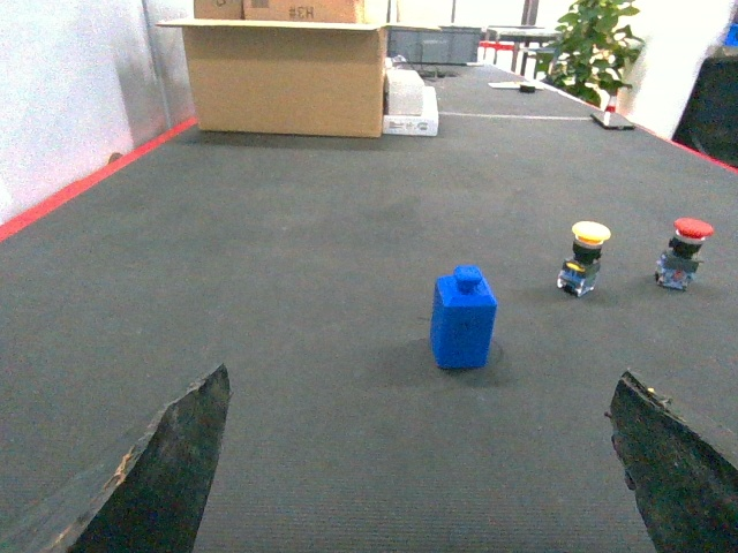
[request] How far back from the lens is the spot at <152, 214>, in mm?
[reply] approx. 719 mm
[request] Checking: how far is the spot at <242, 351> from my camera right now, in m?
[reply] approx. 0.440 m
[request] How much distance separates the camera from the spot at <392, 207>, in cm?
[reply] approx. 76.4 cm
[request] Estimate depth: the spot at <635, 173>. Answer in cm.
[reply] approx. 97.1 cm
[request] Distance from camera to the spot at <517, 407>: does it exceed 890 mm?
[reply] nope
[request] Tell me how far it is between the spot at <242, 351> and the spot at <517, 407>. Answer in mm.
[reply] approx. 252 mm
